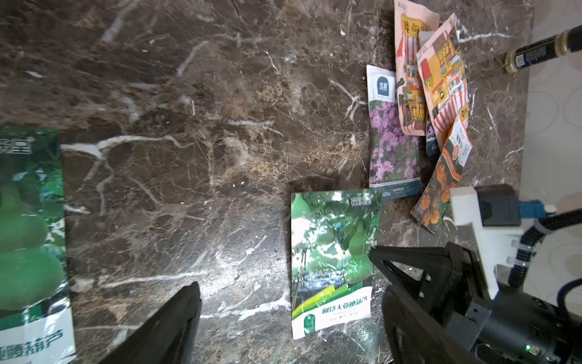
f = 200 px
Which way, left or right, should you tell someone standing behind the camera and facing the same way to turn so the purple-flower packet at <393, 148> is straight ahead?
right

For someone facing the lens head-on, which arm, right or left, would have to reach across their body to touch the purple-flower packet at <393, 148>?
right

